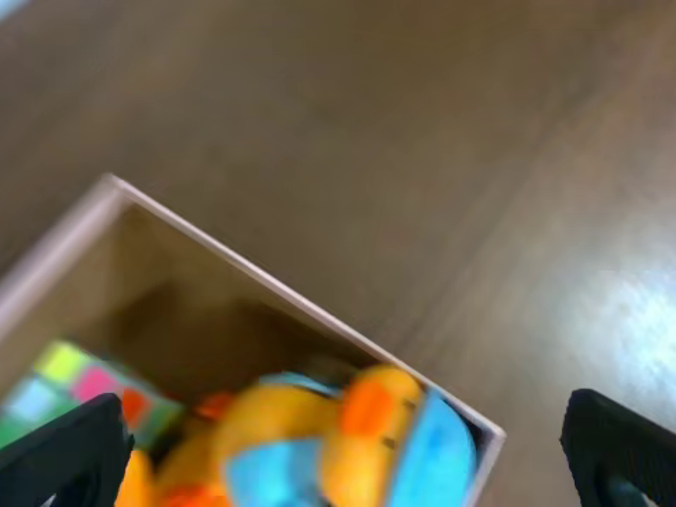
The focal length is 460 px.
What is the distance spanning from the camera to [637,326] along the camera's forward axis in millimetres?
280

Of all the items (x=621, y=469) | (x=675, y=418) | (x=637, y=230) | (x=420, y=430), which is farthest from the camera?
(x=637, y=230)

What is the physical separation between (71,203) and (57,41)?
0.478 ft

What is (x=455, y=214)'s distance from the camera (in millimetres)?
307

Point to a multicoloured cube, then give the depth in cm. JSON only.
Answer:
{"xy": [76, 387], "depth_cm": 20.8}

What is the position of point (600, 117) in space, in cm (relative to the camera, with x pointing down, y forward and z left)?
(-10.3, 33.8, -19.9)

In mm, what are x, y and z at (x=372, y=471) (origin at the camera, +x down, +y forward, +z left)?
(70, 146, -11)

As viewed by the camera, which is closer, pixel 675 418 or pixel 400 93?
pixel 675 418

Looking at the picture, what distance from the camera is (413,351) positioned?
0.898 ft

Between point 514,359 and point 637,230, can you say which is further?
point 637,230

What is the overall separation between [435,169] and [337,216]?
78 mm

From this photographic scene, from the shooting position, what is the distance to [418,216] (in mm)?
306

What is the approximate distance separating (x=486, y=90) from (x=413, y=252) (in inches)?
5.81

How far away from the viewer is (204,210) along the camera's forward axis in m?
0.306

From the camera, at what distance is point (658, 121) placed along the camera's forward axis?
1.108 ft

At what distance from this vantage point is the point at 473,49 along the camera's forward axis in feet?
1.181

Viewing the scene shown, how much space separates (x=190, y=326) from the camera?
0.906 ft

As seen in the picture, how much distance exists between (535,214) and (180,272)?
0.777 ft
